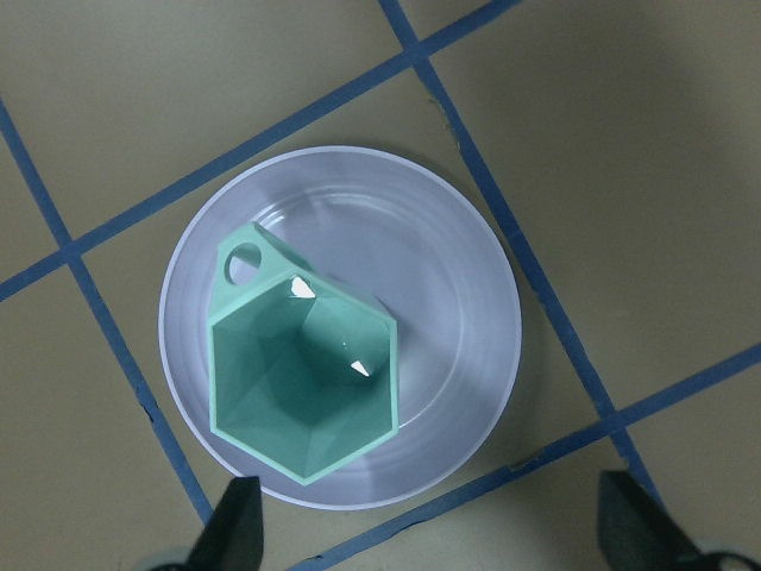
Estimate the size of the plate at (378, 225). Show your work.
Physical size ≈ 19.7 cm
Opposite edges: (339, 146), (339, 508)
Size in pixels = 508 - 146 = 362 px
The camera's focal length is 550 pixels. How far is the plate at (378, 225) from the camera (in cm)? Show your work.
Distance = focal length * physical size / size in pixels = 550 * 19.7 / 362 = 29.9 cm
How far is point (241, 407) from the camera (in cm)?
24.7
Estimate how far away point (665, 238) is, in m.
0.305
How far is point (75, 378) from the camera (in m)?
0.343
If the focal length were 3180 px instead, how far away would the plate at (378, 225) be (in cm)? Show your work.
Distance = focal length * physical size / size in pixels = 3180 * 19.7 / 362 = 173.1 cm
